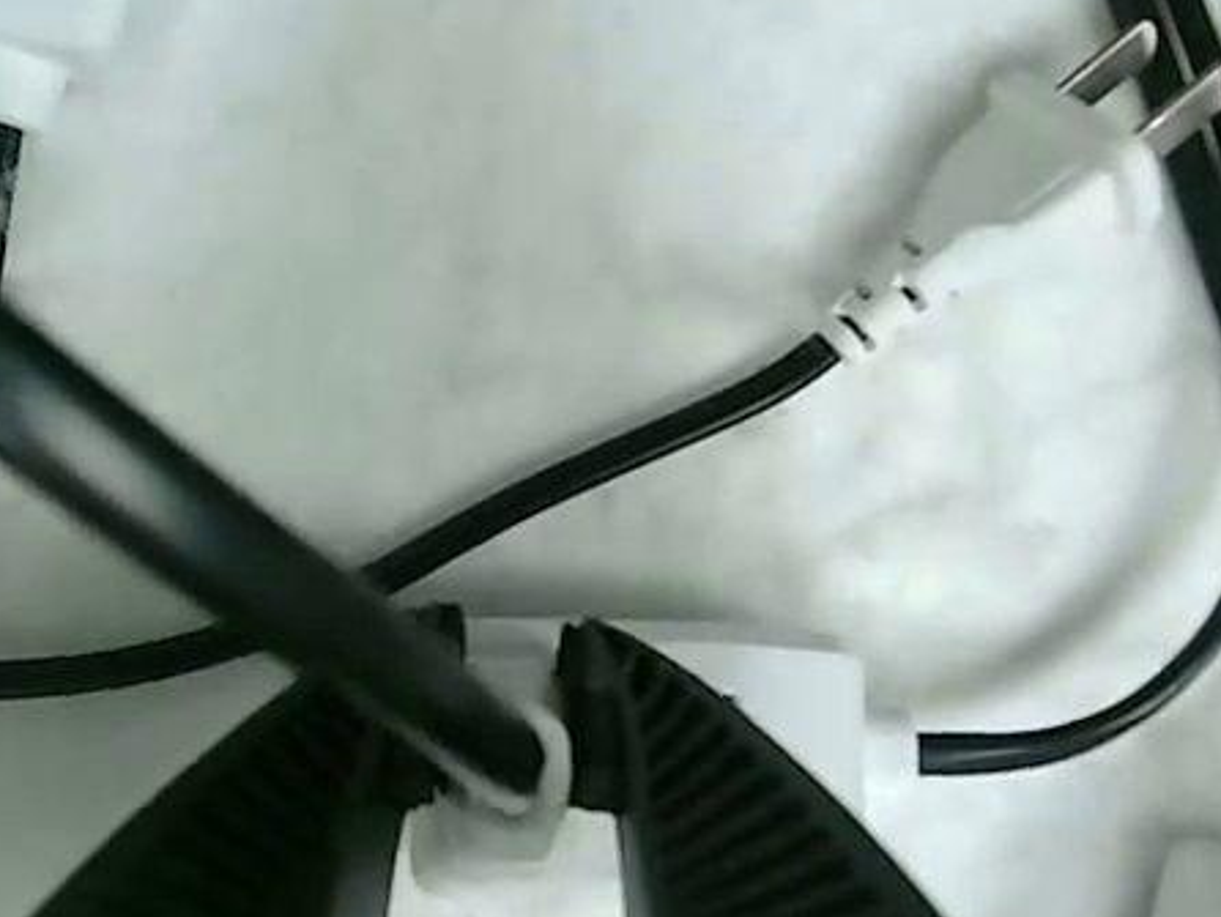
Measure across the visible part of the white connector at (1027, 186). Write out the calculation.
Physical span ≈ 2.0 cm
Edges: (985, 95), (1056, 249)
Span in the image = √((1056 - 985)² + (249 - 95)²) = 170 px
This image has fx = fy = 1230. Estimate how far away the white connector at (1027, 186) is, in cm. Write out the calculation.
Distance = focal length · physical span / span in the image = 1230 · 2.0 / 170 = 14.5 cm
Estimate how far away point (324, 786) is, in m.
0.107
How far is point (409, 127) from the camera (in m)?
0.144
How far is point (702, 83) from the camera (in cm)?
14.7
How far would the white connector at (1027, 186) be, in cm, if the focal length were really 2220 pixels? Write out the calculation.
Distance = focal length · physical span / span in the image = 2220 · 2.0 / 170 = 26.1 cm
